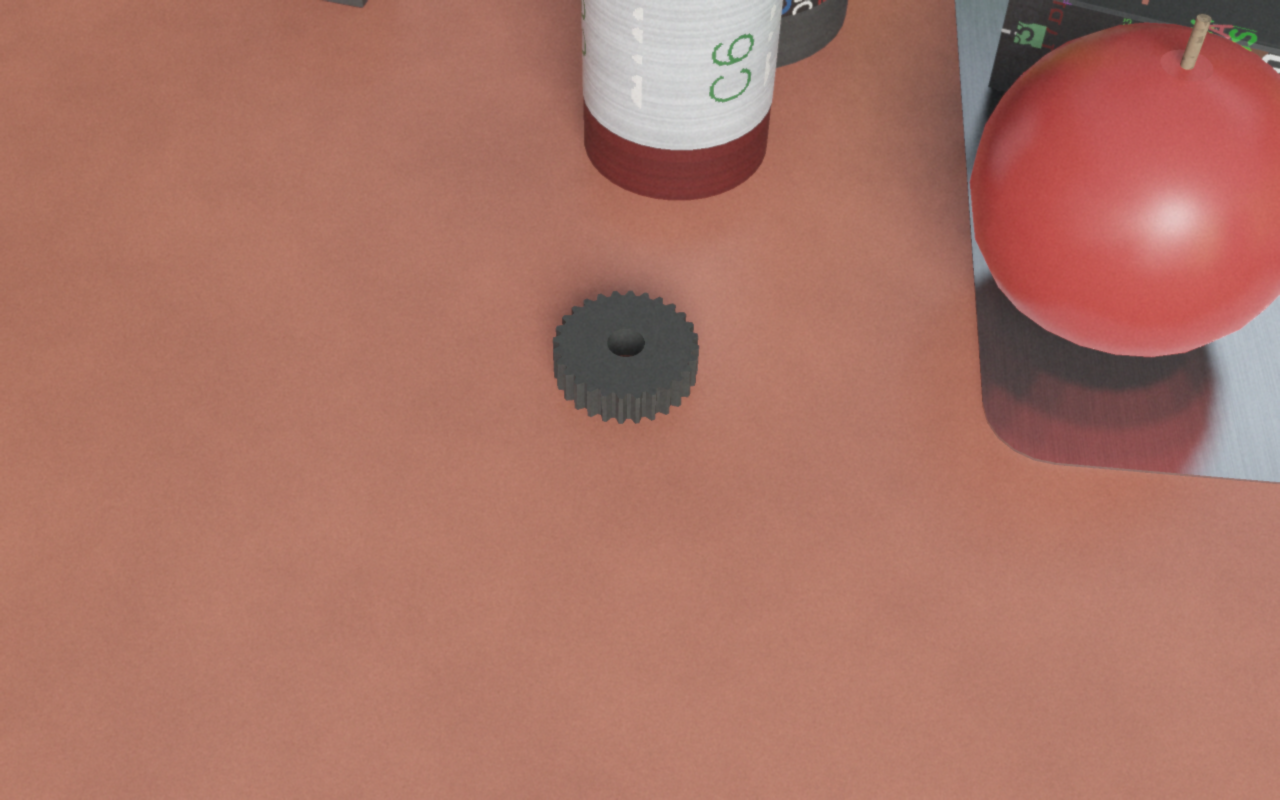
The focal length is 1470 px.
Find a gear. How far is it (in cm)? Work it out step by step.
Pixel: (625, 378)
Edges: (553, 357), (698, 357)
Size in pixels = 698 - 553 = 145 px
Actual size ≈ 2.9 cm
Depth = focal length * actual size / size in pixels = 1470 * 2.9 / 145 = 29.4 cm
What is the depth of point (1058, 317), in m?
0.282
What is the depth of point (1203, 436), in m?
0.289
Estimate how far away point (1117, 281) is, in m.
0.267
